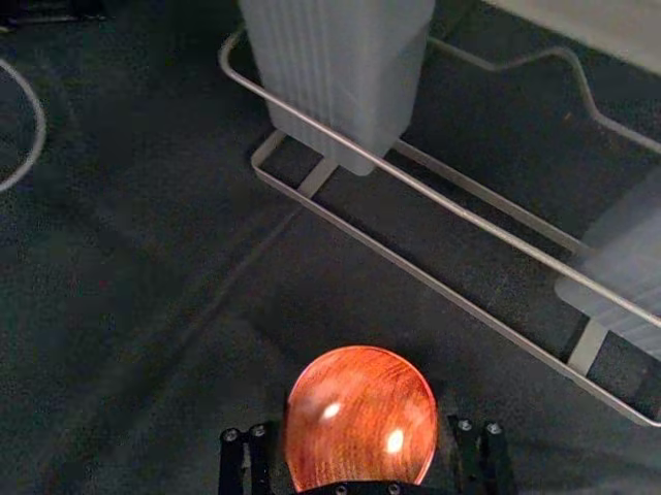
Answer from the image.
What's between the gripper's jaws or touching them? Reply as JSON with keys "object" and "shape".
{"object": "reddish-brown wood-grain item", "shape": "round"}
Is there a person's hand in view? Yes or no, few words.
No, no hand visible.
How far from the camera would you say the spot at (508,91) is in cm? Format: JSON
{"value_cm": 26.2}
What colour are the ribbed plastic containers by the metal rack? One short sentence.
The ribbed containers are grey.
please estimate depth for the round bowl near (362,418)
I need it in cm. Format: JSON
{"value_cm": 18.0}
